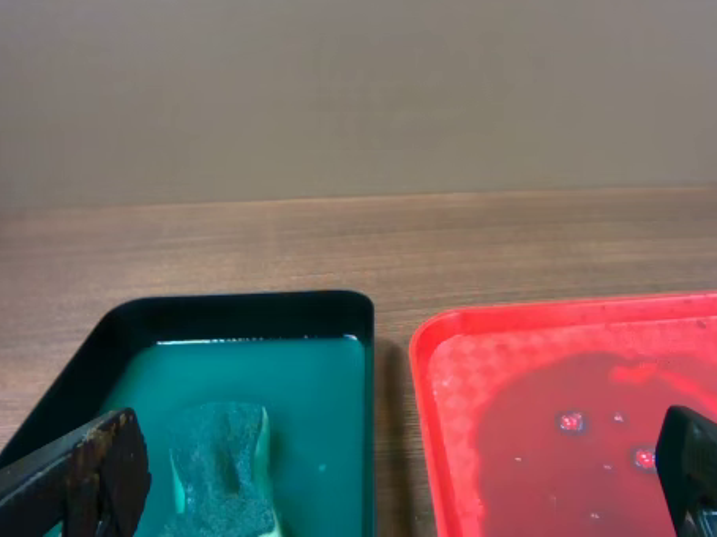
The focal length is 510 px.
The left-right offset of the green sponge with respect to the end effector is 10.0cm to the left.
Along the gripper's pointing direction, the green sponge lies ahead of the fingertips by 13.5cm.
